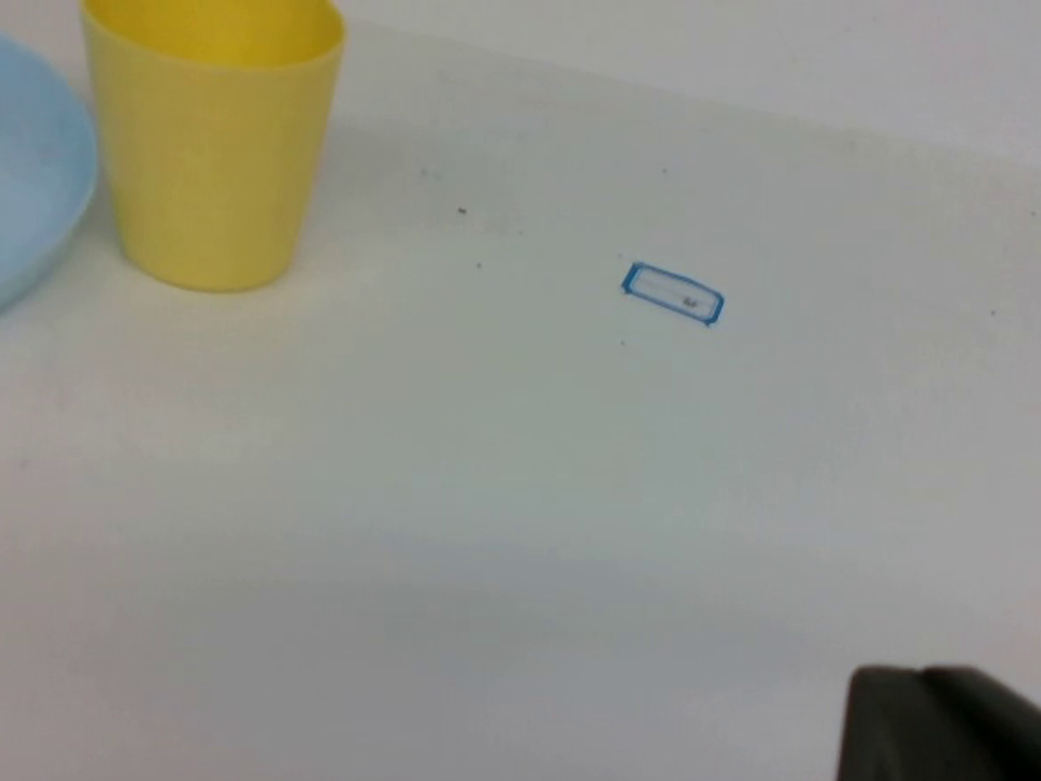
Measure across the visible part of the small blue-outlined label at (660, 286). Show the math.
Real span ≈ 3.6 cm
Edge pixels: (627, 273), (722, 311)
Span in the image = √((722 − 627)² + (311 − 273)²) = 102 px
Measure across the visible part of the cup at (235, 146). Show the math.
Real span ≈ 6.2 cm
Edge pixels: (101, 146), (322, 146)
Span in the image = 322 − 101 = 221 px
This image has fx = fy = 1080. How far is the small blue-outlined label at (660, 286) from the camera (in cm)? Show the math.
Distance from the camera = focal length × real span ÷ span in the image = 1080 × 3.6 ÷ 102 = 38.1 cm
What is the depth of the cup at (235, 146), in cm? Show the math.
Distance from the camera = focal length × real span ÷ span in the image = 1080 × 6.2 ÷ 221 = 30.3 cm
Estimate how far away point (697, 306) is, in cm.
38.7
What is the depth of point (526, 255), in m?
0.385
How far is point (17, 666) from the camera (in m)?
0.236
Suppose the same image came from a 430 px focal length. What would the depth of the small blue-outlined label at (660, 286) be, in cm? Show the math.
Distance from the camera = focal length × real span ÷ span in the image = 430 × 3.6 ÷ 102 = 15.2 cm
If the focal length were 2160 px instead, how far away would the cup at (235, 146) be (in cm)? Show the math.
Distance from the camera = focal length × real span ÷ span in the image = 2160 × 6.2 ÷ 221 = 60.6 cm
